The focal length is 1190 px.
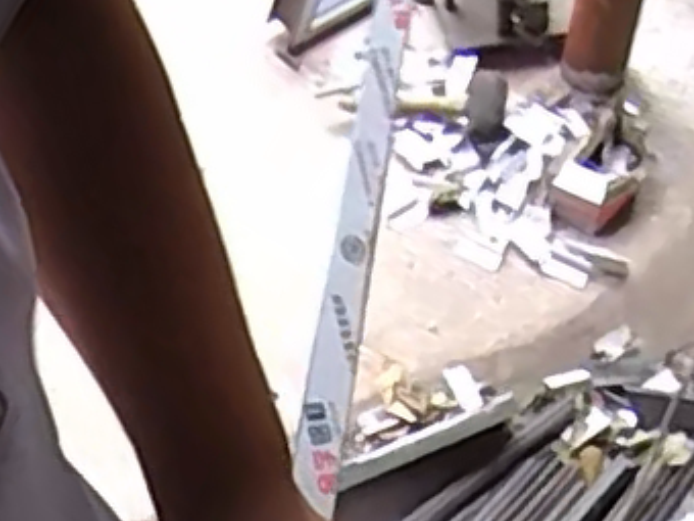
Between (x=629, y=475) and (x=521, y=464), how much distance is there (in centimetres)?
15.0

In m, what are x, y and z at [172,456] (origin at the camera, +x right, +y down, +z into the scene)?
(-0.068, 0.077, 0.472)

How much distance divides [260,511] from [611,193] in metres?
1.362

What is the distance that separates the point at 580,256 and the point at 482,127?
11.28 inches

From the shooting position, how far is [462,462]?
1537mm

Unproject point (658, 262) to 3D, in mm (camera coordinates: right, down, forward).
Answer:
(458, 3, 1725)

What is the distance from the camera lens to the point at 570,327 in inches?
65.44

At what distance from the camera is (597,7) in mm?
1789

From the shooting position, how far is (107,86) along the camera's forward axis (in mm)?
472

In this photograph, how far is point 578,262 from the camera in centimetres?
170.9

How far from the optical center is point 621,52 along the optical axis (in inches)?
74.96

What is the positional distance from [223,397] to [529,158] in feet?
4.601

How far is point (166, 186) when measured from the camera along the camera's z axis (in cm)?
47.7

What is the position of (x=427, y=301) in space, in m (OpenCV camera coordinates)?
(0.115, 0.058, 1.674)

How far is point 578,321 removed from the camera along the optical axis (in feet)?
5.458

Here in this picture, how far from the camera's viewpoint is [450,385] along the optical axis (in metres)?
1.583
